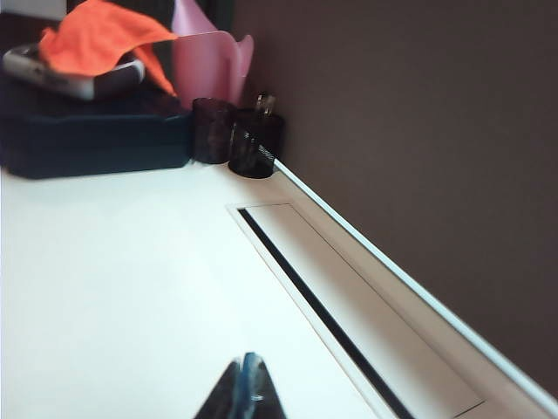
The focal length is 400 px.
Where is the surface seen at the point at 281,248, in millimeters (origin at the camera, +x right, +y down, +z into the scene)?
(-4, 53, 523)

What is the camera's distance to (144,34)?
26.35 inches

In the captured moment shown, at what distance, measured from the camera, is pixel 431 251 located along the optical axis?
0.45 m

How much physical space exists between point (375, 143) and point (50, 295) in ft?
1.32

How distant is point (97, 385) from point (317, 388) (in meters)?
0.18

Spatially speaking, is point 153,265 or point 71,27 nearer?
point 153,265

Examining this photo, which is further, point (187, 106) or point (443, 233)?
point (187, 106)

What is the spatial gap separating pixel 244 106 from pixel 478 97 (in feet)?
1.59

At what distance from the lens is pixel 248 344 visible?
1.218 ft

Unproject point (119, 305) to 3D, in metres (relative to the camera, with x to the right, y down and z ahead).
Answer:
(-0.159, 0.094, 0.386)

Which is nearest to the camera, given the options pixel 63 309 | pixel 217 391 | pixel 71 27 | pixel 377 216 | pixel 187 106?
pixel 217 391

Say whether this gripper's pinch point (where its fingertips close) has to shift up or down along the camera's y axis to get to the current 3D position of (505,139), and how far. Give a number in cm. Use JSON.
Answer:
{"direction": "up", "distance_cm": 10.0}

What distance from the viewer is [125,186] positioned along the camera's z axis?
59.0 cm

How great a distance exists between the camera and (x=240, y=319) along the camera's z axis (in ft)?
1.30

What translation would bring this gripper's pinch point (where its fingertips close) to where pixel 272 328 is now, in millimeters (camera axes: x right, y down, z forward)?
(-3, 82, 299)

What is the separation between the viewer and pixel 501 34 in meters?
0.36

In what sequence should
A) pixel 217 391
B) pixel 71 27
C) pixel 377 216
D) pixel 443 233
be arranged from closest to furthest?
pixel 217 391 < pixel 443 233 < pixel 377 216 < pixel 71 27

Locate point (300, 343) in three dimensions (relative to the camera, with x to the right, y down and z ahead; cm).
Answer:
(1.6, 13.0, 38.4)

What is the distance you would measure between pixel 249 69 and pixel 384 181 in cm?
41.7

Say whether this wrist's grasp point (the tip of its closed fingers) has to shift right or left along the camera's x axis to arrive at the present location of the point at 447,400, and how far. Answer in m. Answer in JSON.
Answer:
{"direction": "right", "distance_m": 0.155}

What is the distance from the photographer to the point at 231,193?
634mm

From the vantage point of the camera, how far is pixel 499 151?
372 mm

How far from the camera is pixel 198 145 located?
693 millimetres

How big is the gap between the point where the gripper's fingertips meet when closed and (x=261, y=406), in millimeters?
16

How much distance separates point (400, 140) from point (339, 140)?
0.12 meters

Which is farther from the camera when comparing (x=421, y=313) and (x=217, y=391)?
(x=421, y=313)

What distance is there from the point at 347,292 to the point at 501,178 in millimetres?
203
